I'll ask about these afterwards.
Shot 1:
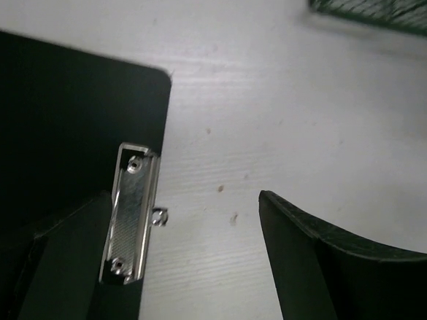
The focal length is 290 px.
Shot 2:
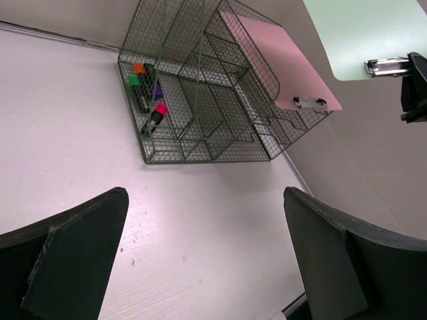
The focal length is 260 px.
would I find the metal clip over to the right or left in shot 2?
Right.
